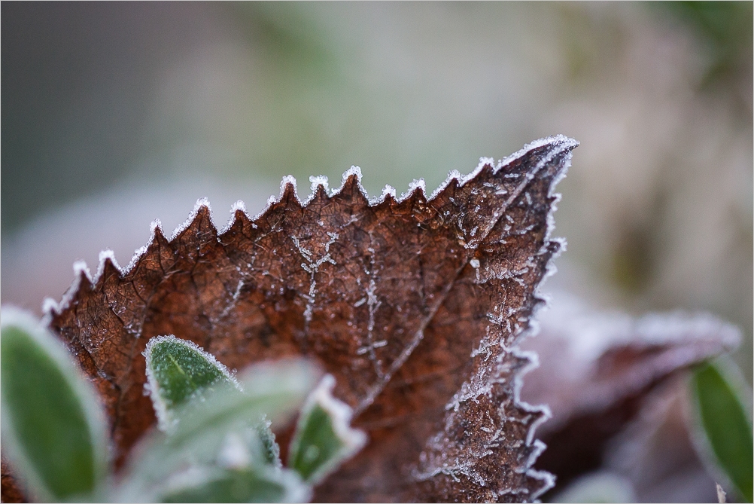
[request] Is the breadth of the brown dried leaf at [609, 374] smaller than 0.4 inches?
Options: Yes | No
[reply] No
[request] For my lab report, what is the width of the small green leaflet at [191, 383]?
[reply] 0.2 inches
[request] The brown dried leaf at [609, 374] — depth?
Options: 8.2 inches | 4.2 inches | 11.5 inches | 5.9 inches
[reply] 4.2 inches
